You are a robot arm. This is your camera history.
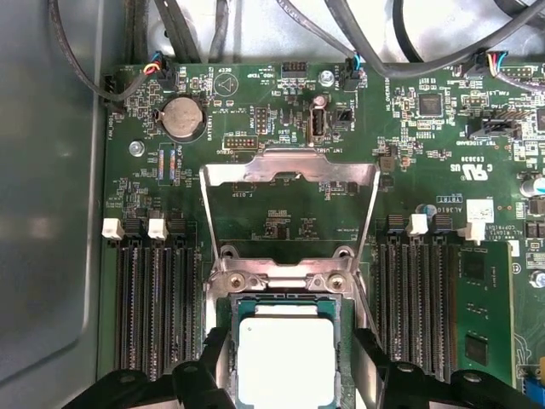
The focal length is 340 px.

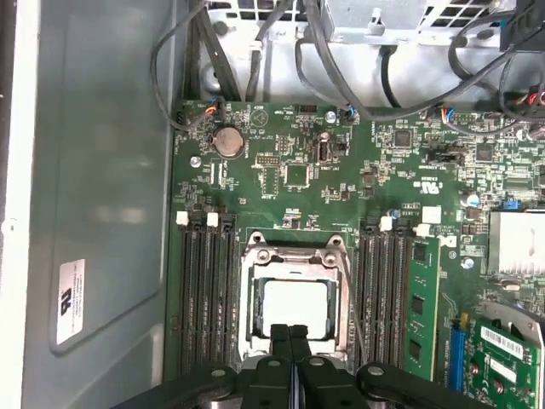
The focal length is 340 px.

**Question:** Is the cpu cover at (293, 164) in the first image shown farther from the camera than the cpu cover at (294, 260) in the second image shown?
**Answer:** no

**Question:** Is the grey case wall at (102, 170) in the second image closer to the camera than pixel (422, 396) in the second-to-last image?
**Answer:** no

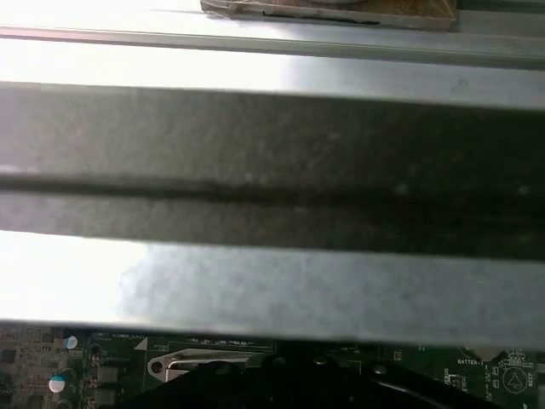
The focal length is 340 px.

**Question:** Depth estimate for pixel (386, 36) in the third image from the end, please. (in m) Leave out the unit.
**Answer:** 0.182

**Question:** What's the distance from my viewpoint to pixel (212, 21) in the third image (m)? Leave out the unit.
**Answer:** 0.216

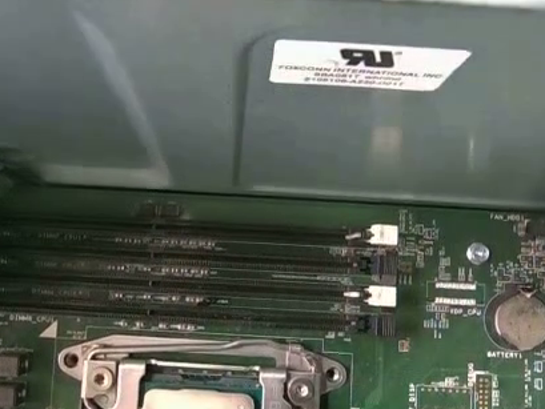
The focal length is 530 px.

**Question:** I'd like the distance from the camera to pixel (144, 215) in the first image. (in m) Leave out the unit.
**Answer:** 0.166

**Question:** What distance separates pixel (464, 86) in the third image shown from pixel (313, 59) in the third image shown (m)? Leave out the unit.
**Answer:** 0.098

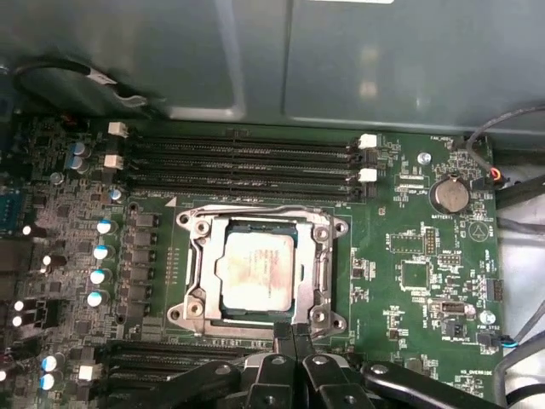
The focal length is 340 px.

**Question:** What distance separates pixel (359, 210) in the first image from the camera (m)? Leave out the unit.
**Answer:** 0.164

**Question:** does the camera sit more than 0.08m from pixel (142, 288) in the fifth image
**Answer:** yes

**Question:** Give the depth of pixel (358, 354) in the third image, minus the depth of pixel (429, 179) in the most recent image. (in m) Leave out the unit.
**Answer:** -0.041

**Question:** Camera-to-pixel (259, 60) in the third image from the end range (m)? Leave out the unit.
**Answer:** 0.214

